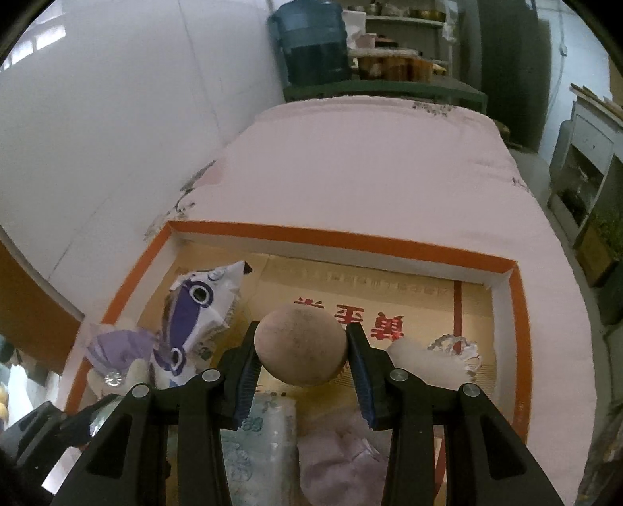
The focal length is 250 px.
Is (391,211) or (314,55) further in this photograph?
(314,55)

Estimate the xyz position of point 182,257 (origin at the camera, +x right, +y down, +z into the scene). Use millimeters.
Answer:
(-125, 4, 216)

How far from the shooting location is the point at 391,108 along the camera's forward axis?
40.3 cm

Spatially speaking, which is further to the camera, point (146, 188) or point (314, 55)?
point (314, 55)

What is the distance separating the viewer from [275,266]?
0.622ft

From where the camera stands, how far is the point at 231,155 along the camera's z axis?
1.239 ft

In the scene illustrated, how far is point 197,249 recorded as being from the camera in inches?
8.51

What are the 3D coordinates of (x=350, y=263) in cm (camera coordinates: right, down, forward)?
(2.8, 0.7, 17.4)

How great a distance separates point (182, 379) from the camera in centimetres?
9.9

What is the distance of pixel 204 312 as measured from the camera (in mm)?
122

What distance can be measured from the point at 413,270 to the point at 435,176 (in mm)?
156

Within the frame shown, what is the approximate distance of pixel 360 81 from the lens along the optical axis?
2.401 feet

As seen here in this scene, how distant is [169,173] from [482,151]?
0.502 m

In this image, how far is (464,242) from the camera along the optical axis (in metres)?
0.183

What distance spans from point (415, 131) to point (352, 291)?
0.311 metres

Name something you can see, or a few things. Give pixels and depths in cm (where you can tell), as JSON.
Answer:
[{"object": "orange box", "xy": [520, 311]}, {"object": "bed", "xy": [372, 164], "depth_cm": 28.3}]

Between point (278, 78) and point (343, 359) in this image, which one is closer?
point (343, 359)

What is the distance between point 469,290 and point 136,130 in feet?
1.437
